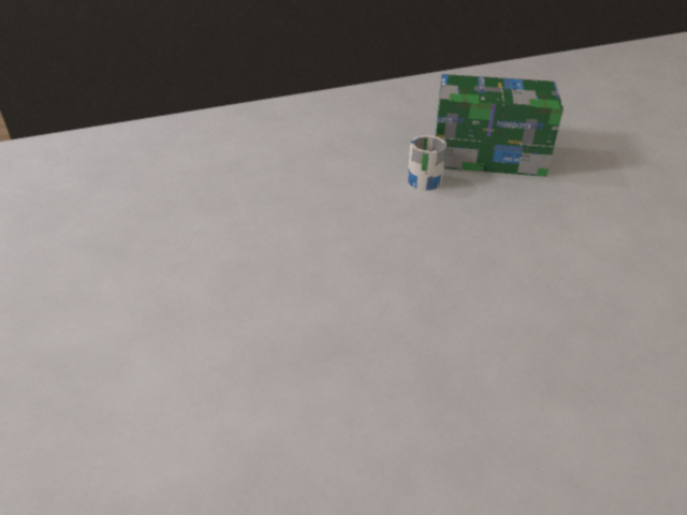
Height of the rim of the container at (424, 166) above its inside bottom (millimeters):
42 millimetres
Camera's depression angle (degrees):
39°
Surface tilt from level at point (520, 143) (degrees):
90°
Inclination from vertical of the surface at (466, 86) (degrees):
90°
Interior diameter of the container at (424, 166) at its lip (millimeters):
32 millimetres
